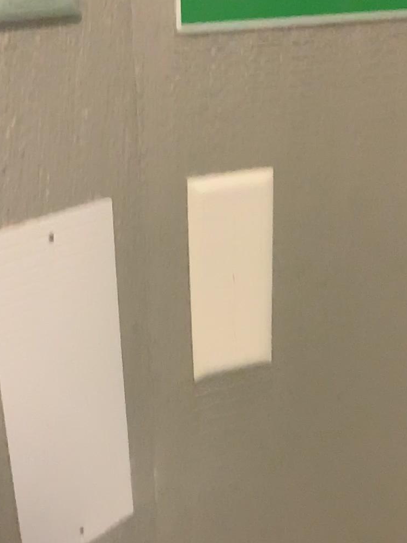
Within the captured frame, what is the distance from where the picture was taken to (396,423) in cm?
102

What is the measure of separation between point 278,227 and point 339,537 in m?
0.43

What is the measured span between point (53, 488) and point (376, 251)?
0.41m

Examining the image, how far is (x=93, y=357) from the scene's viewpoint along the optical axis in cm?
78

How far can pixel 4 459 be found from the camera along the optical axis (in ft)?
2.41

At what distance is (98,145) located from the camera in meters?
0.72

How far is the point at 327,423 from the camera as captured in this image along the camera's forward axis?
962mm

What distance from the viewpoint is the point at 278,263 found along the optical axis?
865 millimetres

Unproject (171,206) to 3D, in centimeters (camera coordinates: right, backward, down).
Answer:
(-3, -80, -6)

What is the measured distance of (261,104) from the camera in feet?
2.62

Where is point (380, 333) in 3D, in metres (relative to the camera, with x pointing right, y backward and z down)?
(0.20, -0.95, 0.07)

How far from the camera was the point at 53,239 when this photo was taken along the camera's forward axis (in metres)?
0.71

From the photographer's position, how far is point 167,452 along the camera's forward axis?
890mm

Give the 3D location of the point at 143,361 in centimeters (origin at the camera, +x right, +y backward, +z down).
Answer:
(-6, -83, 9)

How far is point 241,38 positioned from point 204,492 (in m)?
0.47
